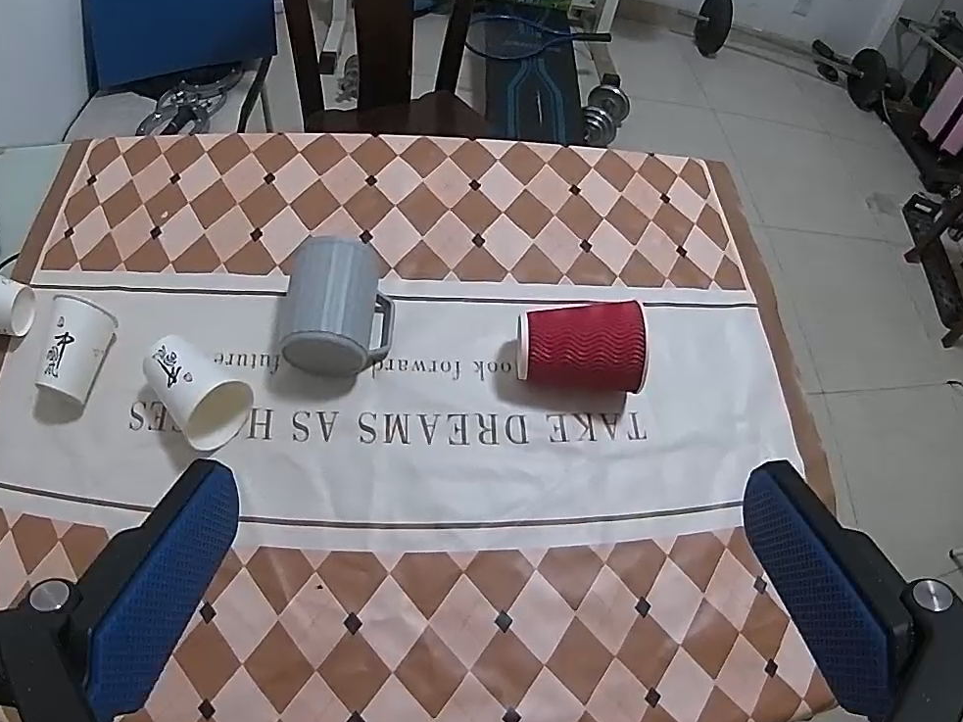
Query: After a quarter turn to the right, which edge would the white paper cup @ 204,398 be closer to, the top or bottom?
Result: top
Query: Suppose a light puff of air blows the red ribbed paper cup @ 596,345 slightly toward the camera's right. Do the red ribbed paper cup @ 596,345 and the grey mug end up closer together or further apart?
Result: further apart
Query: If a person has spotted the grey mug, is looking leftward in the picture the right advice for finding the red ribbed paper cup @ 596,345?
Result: no
